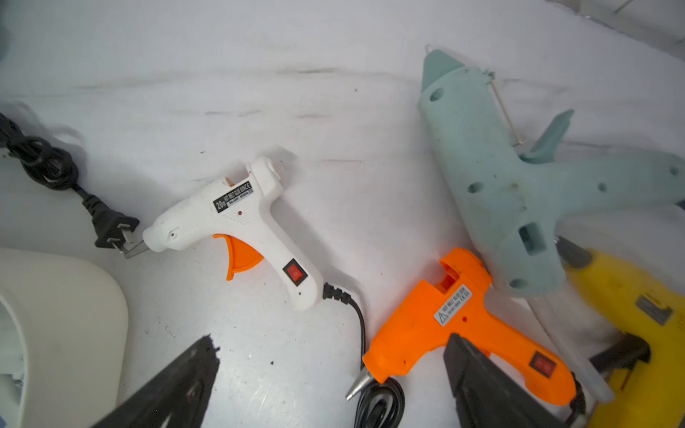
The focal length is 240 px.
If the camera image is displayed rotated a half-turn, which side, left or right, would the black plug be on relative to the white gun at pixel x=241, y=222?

Right.

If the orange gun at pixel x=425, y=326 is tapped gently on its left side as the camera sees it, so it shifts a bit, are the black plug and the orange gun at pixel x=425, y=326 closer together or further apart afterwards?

Further apart.

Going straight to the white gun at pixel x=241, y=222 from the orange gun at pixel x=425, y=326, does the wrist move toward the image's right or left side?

Left.

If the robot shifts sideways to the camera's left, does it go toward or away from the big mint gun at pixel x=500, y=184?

Away from.

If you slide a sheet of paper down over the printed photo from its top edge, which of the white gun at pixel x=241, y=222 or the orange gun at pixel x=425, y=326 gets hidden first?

The white gun.

